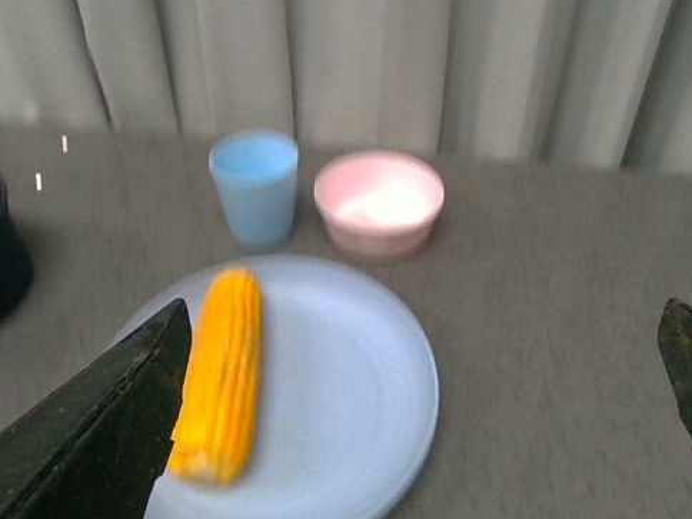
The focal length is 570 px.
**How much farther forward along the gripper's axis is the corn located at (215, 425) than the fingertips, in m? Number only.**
0.134

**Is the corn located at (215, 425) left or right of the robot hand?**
left

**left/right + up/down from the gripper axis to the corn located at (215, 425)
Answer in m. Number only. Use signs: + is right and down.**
(-0.095, 0.210)

